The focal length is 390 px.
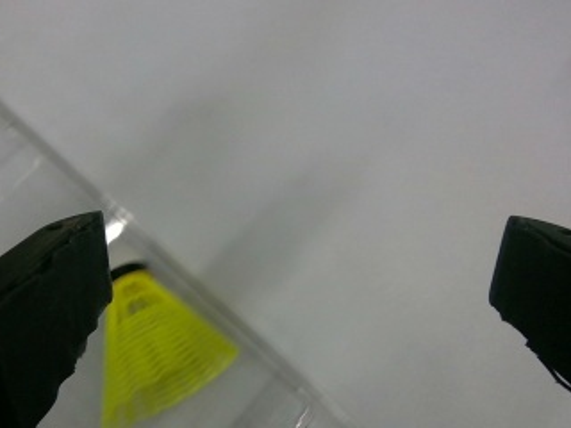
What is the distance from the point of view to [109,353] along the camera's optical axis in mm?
195

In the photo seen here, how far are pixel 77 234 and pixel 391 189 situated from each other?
0.669 feet

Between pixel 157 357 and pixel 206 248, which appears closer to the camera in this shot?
pixel 157 357

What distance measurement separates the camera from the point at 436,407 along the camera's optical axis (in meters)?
0.219

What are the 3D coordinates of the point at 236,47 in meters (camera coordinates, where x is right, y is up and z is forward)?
(-0.033, 0.110, 0.253)

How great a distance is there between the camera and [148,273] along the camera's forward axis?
21.2 cm

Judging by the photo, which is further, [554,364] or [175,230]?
[175,230]

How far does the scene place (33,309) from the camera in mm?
61

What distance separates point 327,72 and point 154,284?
174mm

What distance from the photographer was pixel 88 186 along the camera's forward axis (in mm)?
217

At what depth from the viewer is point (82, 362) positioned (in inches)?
7.66

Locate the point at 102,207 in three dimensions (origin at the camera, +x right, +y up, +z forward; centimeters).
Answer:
(-10.5, 0.4, 21.5)

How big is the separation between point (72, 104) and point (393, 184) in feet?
0.667

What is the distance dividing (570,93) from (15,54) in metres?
0.373

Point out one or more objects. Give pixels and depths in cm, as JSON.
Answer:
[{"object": "yellow shuttlecock", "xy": [154, 352], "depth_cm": 19.6}]

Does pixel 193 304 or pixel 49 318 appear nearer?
pixel 49 318

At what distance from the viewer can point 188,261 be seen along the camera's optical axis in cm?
21.6

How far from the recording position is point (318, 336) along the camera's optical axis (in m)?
0.218
